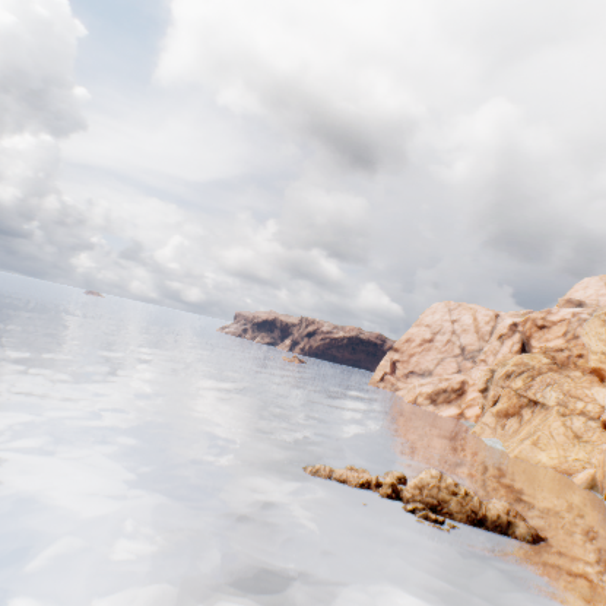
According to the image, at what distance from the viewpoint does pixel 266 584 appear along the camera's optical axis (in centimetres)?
2148

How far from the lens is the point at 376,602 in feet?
72.7

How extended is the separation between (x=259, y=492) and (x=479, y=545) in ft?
47.0

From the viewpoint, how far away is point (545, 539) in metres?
35.4

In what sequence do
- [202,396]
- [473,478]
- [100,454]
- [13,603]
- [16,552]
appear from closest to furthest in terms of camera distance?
[13,603] → [16,552] → [100,454] → [473,478] → [202,396]

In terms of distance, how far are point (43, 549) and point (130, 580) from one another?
3.92m

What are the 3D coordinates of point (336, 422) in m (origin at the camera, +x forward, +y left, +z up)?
(62.34, -4.27, -14.91)

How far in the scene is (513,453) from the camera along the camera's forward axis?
67253 mm

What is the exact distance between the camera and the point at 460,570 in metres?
27.4

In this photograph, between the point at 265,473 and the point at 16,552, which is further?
the point at 265,473

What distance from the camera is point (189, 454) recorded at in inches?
1416

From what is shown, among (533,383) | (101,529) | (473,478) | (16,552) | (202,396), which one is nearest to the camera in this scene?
(16,552)

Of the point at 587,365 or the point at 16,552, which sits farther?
the point at 587,365

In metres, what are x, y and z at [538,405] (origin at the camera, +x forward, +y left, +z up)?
(75.91, -36.77, -15.46)

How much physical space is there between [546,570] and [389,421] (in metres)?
43.3

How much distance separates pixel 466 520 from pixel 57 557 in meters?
26.7

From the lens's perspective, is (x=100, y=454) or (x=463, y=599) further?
(x=100, y=454)

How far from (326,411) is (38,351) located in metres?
40.4

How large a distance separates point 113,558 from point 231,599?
5204 millimetres

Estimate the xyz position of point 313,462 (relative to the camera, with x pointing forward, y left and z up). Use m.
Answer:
(41.77, -0.84, -13.22)

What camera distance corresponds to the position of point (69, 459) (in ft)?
97.9

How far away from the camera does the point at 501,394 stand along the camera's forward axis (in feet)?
263

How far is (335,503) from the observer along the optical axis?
33209 millimetres
